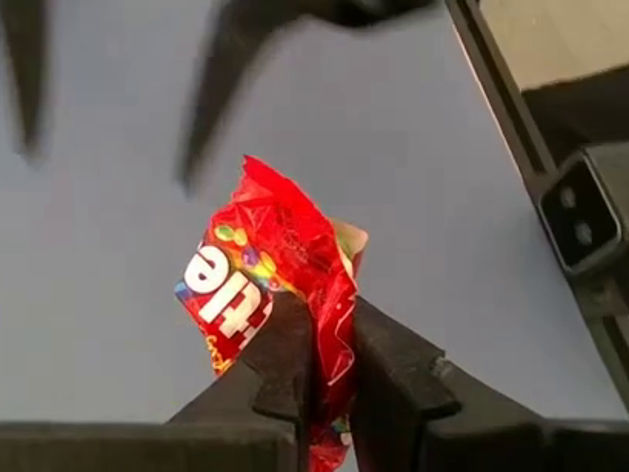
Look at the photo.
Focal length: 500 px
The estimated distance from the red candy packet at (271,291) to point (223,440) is 0.07 m.
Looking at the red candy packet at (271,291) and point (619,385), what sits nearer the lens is the red candy packet at (271,291).
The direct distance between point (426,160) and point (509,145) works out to 0.05 m.
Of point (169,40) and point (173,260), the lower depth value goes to point (173,260).
